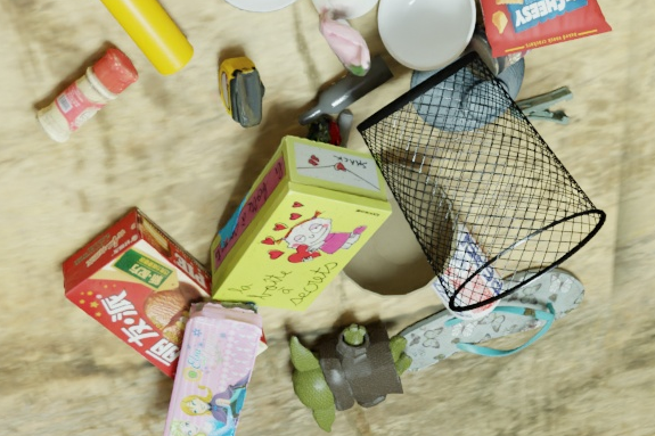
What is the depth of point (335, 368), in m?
1.283
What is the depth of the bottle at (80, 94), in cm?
105.0
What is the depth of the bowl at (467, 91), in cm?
115.5
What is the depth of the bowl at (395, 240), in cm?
119.7
